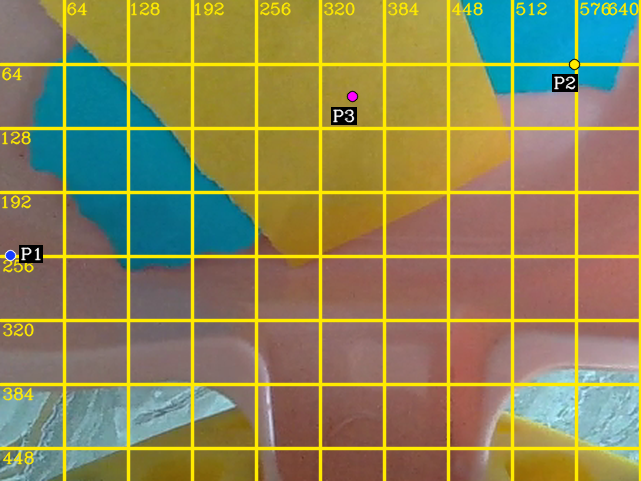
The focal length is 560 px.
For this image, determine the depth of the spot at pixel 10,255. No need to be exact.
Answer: 0.08 metres
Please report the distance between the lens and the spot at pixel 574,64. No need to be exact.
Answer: 0.09 metres
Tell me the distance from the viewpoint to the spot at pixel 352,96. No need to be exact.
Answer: 0.09 metres
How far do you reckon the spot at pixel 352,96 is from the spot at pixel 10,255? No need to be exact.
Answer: 0.05 metres
